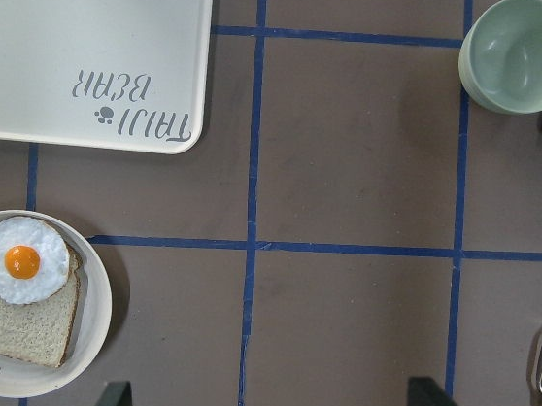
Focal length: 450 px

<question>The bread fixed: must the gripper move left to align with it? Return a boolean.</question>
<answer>true</answer>
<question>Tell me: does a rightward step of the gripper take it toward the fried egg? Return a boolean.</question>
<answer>false</answer>
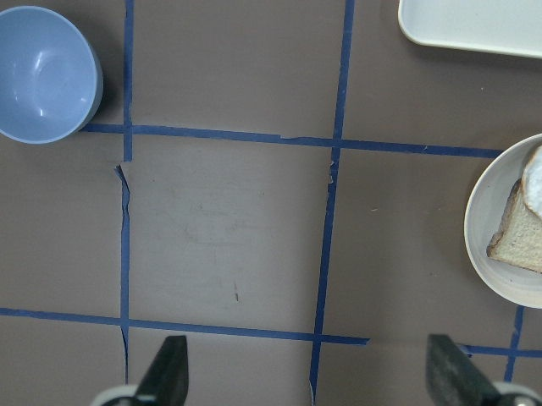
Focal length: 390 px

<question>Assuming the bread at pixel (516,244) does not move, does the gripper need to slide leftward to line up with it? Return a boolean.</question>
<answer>false</answer>
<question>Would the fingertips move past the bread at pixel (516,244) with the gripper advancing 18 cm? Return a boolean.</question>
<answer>false</answer>
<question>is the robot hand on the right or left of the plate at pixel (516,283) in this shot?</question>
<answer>left</answer>
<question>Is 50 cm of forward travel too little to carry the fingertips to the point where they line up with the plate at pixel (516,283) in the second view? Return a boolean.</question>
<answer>false</answer>
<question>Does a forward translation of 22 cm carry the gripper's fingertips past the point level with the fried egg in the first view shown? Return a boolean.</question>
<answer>false</answer>
